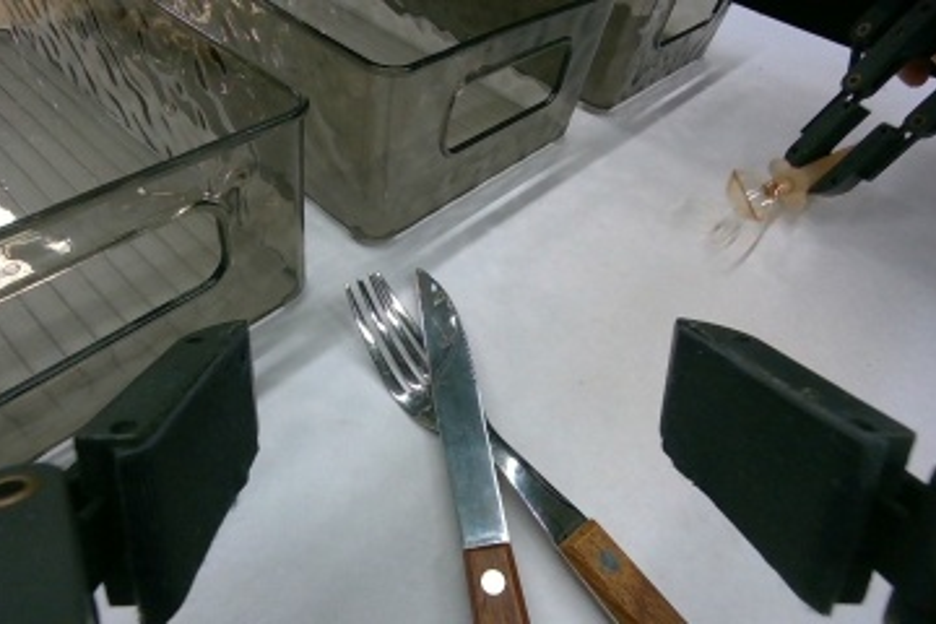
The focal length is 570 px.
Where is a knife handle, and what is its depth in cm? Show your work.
Location: (482, 575)
Opposite edges: (469, 590), (517, 582)
Span in pixels = sqrt((517 - 469)^2 + (590 - 582)^2) = 49 px
True span ≈ 1.3 cm
Distance from the camera = focal length * true span / span in pixels = 570 * 1.3 / 49 = 15.1 cm
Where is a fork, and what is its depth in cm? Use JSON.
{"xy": [627, 596], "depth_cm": 14.3}
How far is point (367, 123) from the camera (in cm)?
19.1
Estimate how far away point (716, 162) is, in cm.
31.2
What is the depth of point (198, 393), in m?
0.075
